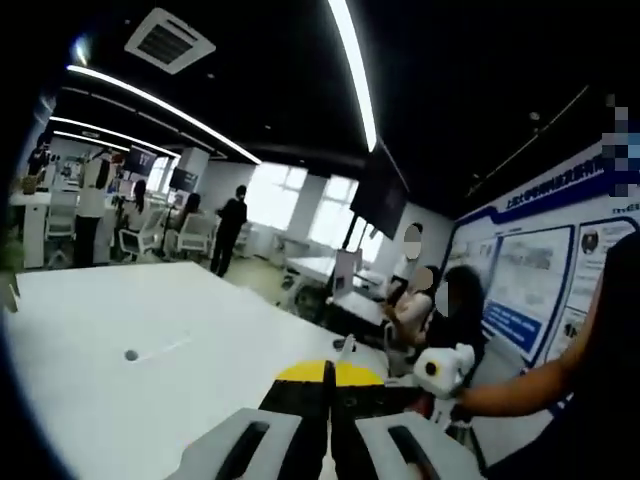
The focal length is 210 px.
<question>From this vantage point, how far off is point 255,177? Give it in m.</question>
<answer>5.27 metres.</answer>
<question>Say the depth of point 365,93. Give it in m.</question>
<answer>1.47 metres.</answer>
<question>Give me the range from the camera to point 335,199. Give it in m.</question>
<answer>4.87 metres.</answer>
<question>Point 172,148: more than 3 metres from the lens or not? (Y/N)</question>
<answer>Y.</answer>
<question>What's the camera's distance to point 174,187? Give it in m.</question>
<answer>2.61 metres.</answer>
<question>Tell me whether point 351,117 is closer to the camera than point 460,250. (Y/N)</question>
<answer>Y.</answer>
